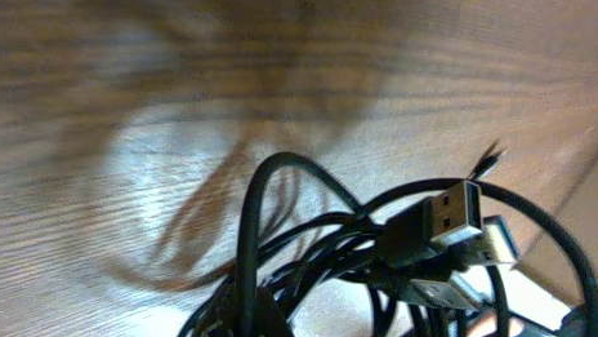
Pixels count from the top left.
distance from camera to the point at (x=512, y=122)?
Roughly 0.322 meters

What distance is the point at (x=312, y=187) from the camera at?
Roughly 0.182 meters

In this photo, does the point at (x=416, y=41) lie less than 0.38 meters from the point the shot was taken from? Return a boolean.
True

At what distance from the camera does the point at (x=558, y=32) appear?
Roughly 0.285 meters

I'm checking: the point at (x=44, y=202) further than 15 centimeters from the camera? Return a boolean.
False

